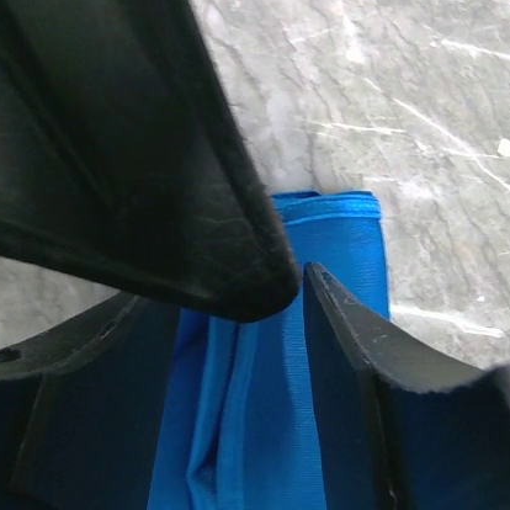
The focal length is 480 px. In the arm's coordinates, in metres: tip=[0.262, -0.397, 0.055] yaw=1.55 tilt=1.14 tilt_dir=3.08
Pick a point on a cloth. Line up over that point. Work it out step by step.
Cloth: pixel (239, 447)
Where the gripper would land: (241, 274)
Offset right in the picture ~ 0.002 m
Offset up in the picture ~ -0.054 m
Picture right, in the arm's axes = (cos(yaw), sin(yaw)) = (cos(1.55), sin(1.55)) = (0.021, 1.000)
Picture up, in the arm's axes = (-sin(yaw), cos(yaw)) = (-1.000, 0.021)
Move = offset right * picture right + offset up * picture up = 0.002 * (0.021, 1.000) + (-0.054) * (-1.000, 0.021) = (0.054, 0.001) m
Target = tip + move = (0.262, -0.397) + (0.054, 0.001) = (0.316, -0.396) m
Length of the move = sqrt(0.054**2 + 0.001**2) = 0.054 m
Lined up to begin with (within 0.02 m)? 0.054 >= 0.02, so no
